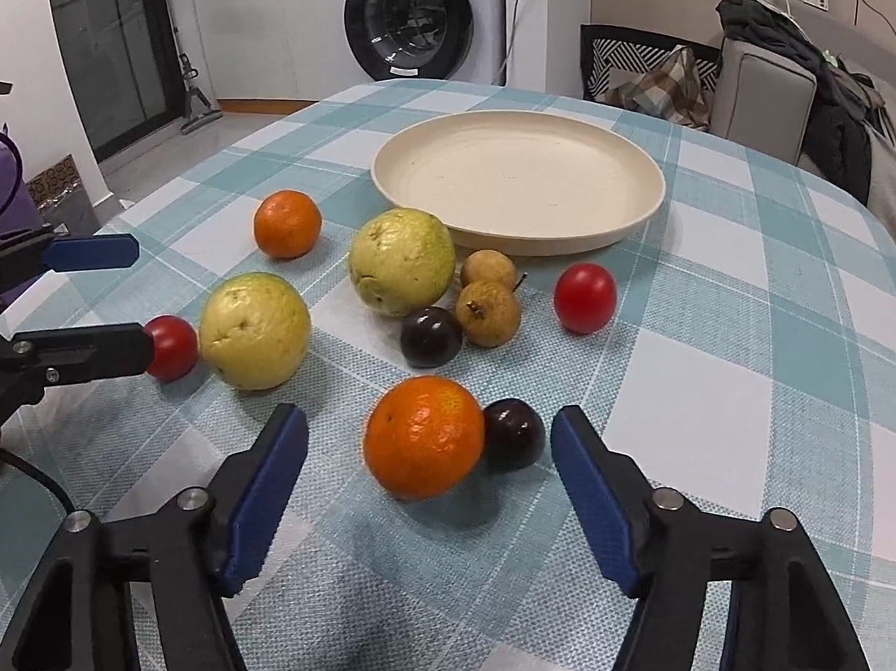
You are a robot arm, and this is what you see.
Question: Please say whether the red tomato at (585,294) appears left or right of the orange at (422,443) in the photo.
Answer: Right

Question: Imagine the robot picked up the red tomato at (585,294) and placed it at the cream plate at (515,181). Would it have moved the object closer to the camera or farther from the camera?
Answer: Farther

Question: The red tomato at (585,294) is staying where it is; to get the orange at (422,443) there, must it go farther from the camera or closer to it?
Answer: Farther

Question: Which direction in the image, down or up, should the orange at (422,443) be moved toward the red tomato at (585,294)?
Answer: Up

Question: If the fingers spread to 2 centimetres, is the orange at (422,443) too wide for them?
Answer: Yes

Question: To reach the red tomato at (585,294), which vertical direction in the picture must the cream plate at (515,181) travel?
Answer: Down

